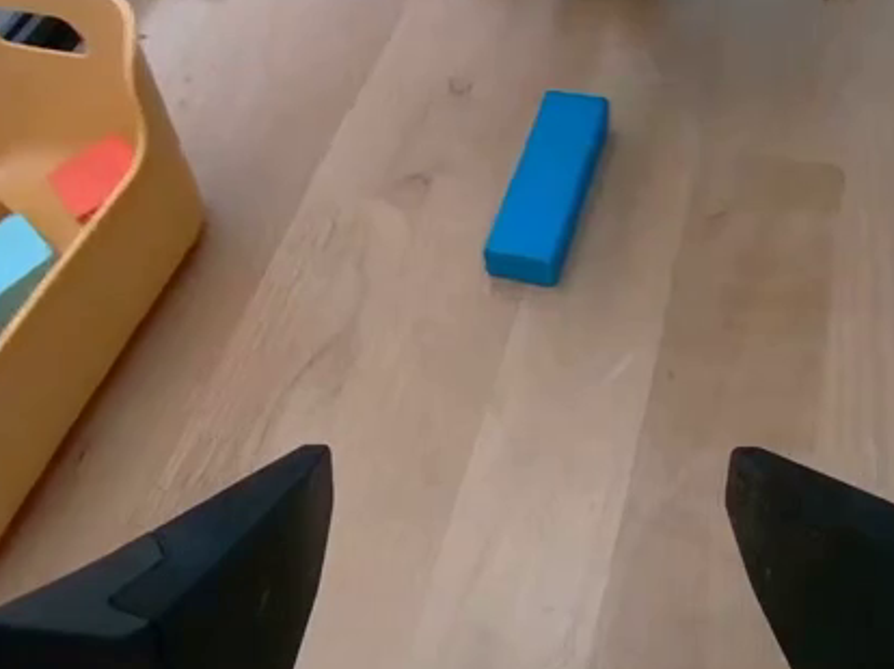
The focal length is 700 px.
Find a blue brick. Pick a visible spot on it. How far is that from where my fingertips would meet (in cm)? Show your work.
Where the fingertips would meet: pixel (530, 490), depth ~ 11.0 cm
Blue brick: pixel (538, 212), depth ~ 23.1 cm
Ahead = object depth - fingertip depth = 23.1 - 11.0 = 12.1 cm
Right of the fingertips ~ 1.4 cm
Down from the fingertips ~ -7.0 cm
Total distance = sqrt(ahead**2 + right**2 + down**2) = sqrt(12.1**2 + 1.4**2 + (-7.0)**2) = 14.0 cm
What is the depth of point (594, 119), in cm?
24.7
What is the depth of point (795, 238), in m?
0.23
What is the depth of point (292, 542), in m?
0.09
